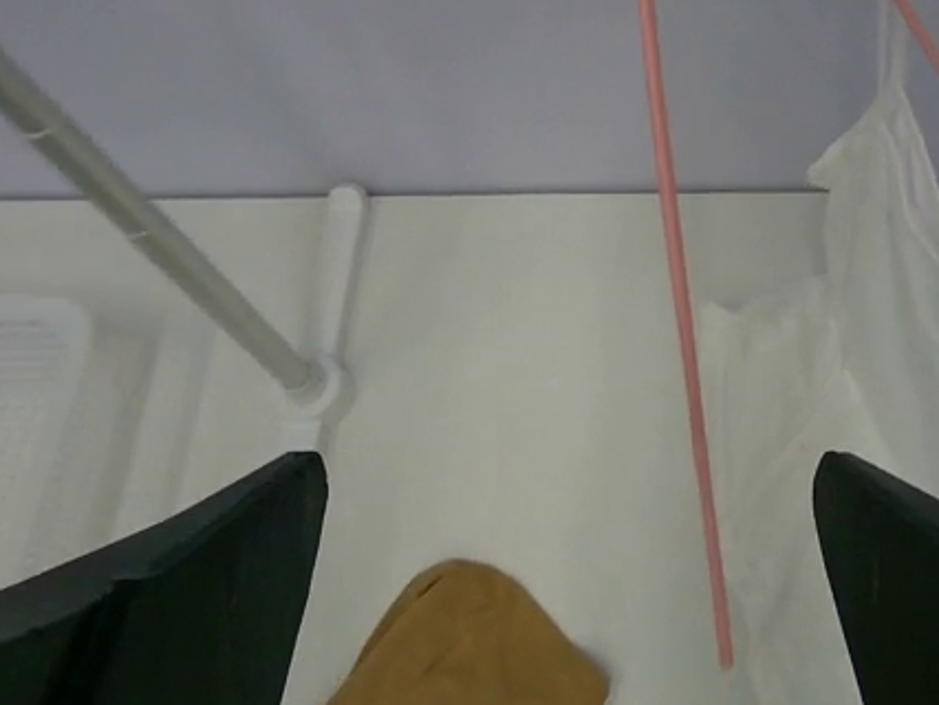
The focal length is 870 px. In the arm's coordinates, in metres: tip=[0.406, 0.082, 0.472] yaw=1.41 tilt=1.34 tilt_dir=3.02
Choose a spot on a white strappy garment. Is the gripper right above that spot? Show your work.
White strappy garment: pixel (900, 324)
Where the gripper would land: (684, 701)
Gap right in the image ≈ 0.141 m
Gap up in the image ≈ 0.188 m
Image right, in the arm's axes = (cos(yaw), sin(yaw)) = (cos(1.41), sin(1.41)) = (0.160, 0.987)
Image up, in the arm's axes = (-sin(yaw), cos(yaw)) = (-0.987, 0.160)
Move = gap right × image right + gap up × image up = 0.141 × (0.160, 0.987) + 0.188 × (-0.987, 0.160) = (-0.163, 0.169) m
Goal = tip + move = (0.406, 0.082) + (-0.163, 0.169) = (0.243, 0.251) m
Distance to move = √((-0.163)² + 0.169²) = 0.235 m
Lined up (within 0.02 m)? 0.235 ≥ 0.02, so no
